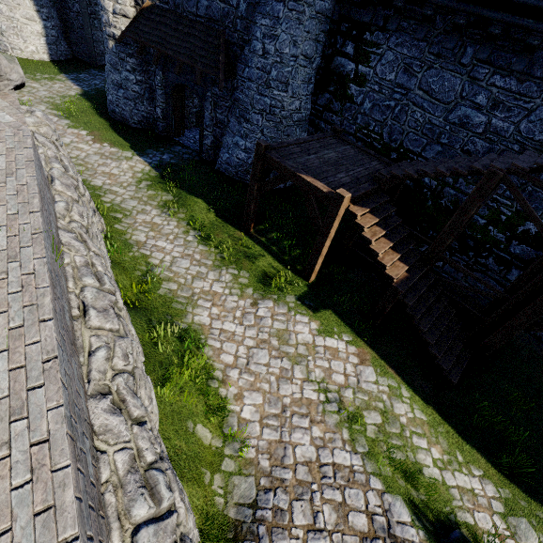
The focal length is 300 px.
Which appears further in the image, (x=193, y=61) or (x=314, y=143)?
(x=193, y=61)

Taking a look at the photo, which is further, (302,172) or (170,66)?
(170,66)

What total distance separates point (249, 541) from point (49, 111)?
19.7 metres

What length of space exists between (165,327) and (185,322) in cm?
60

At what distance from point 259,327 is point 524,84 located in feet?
32.5

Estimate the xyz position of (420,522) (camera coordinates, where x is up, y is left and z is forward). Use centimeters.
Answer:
(-451, -267, 539)

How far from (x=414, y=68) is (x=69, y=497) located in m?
12.9

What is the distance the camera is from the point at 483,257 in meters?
10.7

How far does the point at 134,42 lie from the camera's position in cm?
1406

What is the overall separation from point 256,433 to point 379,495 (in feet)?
8.16

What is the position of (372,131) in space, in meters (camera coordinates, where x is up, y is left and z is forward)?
(5.42, -3.92, 11.68)

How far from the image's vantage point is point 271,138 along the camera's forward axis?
39.7ft

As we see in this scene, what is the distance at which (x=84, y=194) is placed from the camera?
6292mm

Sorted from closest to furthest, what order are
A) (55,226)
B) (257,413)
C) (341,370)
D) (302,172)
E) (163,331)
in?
(55,226)
(257,413)
(163,331)
(341,370)
(302,172)

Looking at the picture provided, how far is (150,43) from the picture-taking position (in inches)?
500

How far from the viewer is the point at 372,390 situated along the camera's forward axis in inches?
290

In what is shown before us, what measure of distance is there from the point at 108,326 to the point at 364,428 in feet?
18.8

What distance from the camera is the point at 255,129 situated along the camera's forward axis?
39.2ft

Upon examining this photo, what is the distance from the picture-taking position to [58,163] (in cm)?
589

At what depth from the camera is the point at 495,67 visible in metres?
8.56

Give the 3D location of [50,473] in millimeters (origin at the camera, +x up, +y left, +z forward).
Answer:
(-1170, 1285, 1749)

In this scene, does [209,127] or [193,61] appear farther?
[209,127]

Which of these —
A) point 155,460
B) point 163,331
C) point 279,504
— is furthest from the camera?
point 163,331
